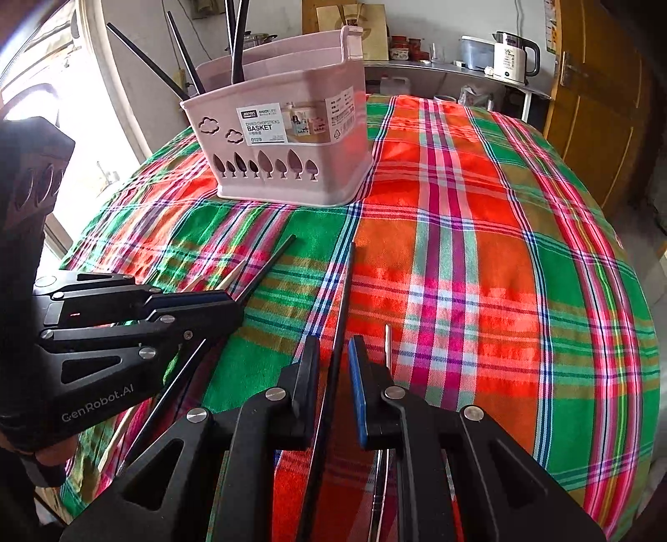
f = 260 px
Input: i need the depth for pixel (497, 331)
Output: Depth: 12 centimeters.
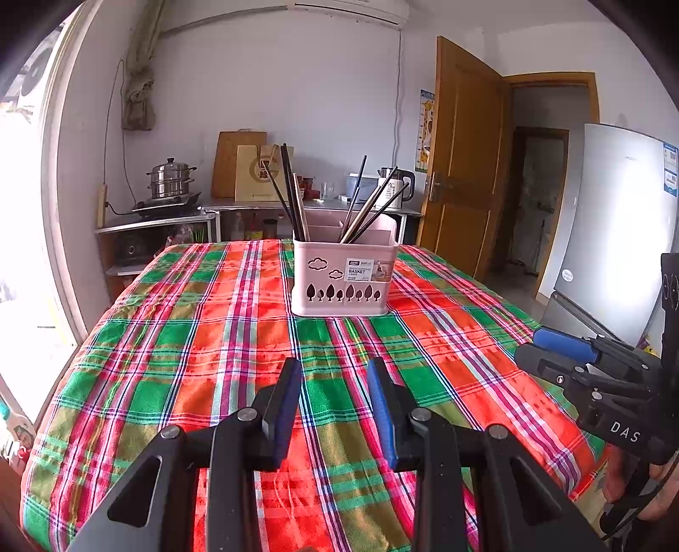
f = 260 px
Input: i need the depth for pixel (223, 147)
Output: Depth: 131 centimeters.
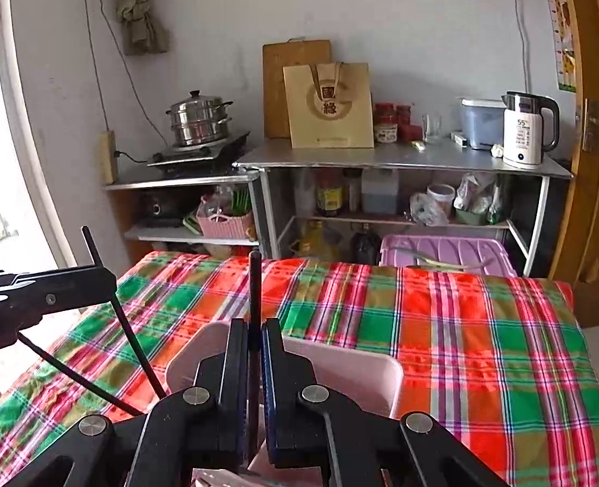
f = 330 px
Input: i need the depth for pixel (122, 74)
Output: Depth: 125 centimeters.
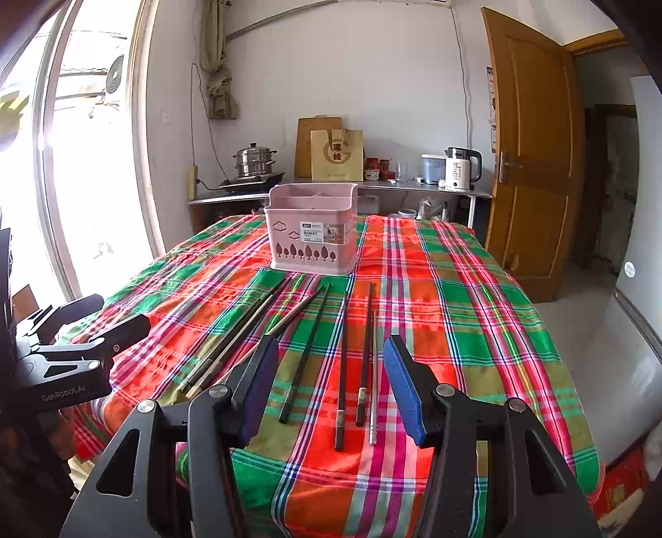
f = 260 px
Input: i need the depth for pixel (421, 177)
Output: Depth: 148 centimeters.
